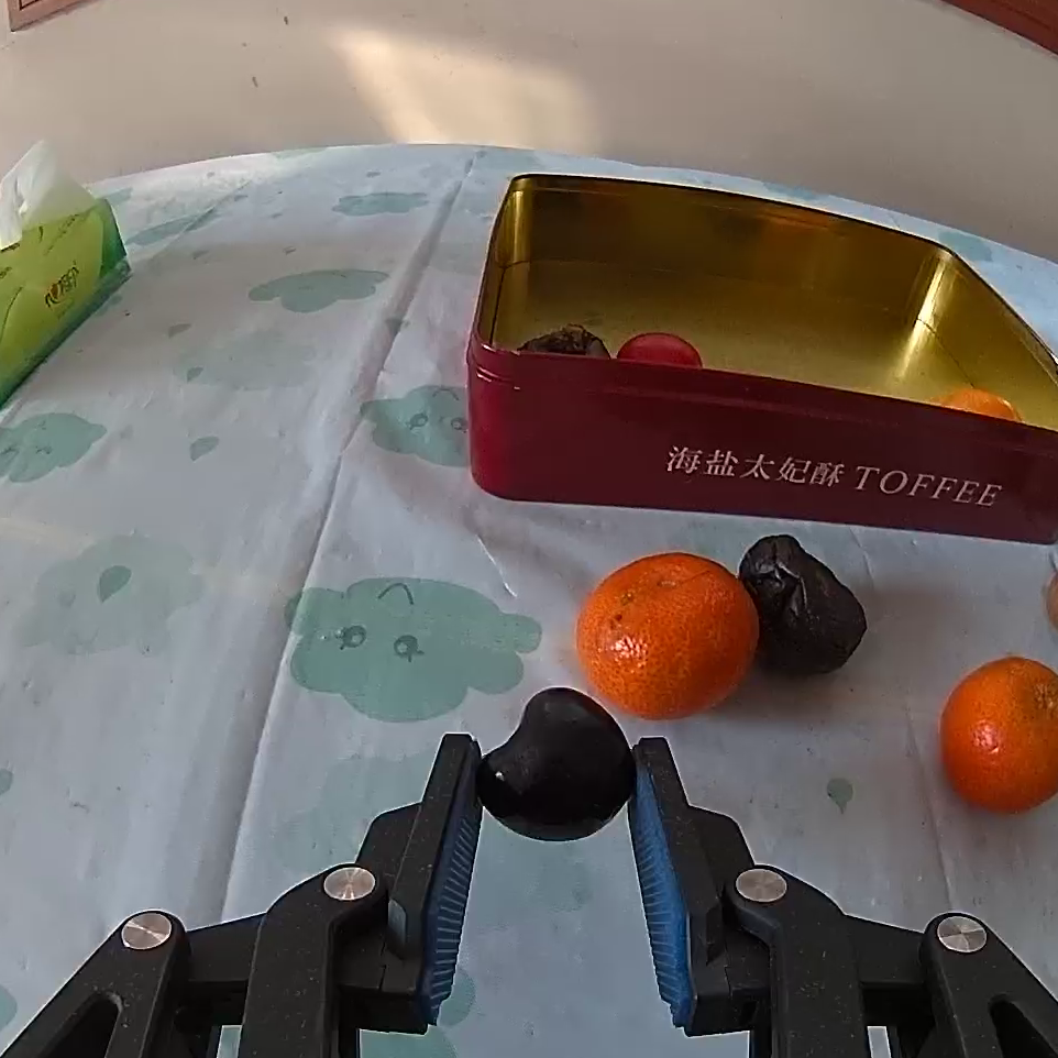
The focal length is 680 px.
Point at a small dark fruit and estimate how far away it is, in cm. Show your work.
Position in the image: (558, 764)
Endpoints: (514, 832), (608, 714)
Size in pixels = √((608 - 514)² + (832 - 714)²) = 151 px
Actual size ≈ 2.6 cm
Distance from the camera = focal length · actual size / size in pixels = 680 · 2.6 / 151 = 11.7 cm
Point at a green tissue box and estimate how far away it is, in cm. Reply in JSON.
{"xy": [9, 307], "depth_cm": 22.2}
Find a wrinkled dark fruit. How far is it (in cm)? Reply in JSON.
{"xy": [804, 604], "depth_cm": 15.5}
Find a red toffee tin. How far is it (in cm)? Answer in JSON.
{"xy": [768, 461], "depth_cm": 19.3}
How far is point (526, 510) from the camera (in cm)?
20.5
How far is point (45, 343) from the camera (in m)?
0.253
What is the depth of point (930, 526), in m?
0.210
